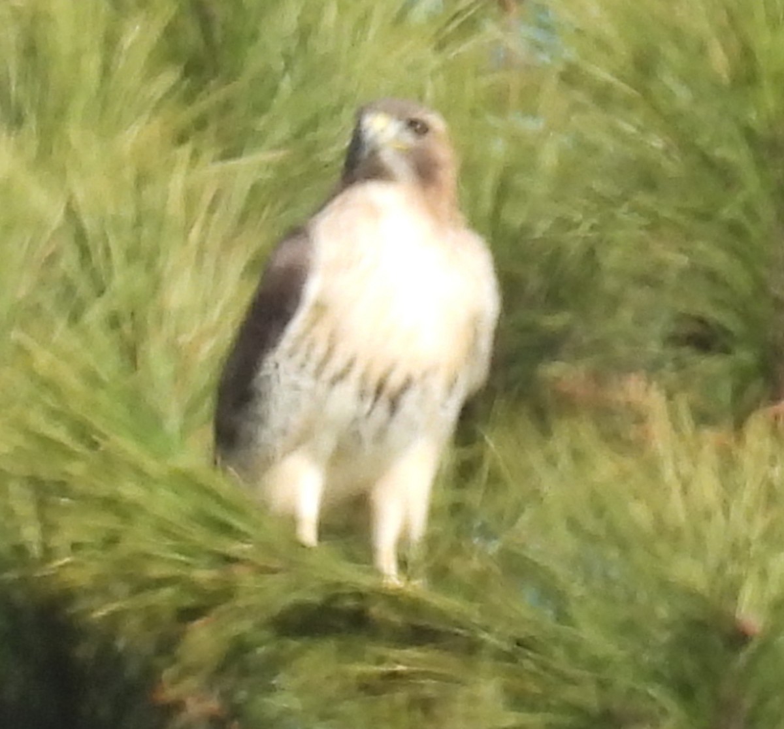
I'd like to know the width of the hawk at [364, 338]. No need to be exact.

0.2 m

